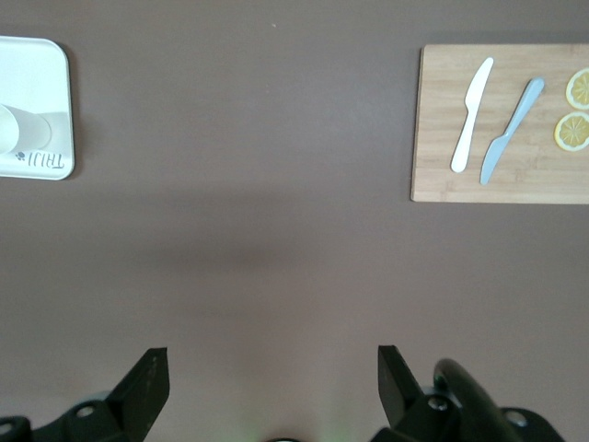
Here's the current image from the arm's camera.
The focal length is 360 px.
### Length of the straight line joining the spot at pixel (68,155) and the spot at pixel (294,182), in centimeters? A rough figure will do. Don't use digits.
Thirty-eight centimetres.

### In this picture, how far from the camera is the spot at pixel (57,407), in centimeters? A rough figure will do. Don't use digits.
Seventy centimetres.

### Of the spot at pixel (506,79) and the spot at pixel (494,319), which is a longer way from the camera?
The spot at pixel (494,319).

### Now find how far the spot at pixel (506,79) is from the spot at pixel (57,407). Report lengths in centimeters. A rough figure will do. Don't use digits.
One hundred centimetres.

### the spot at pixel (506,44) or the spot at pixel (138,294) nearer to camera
The spot at pixel (506,44).

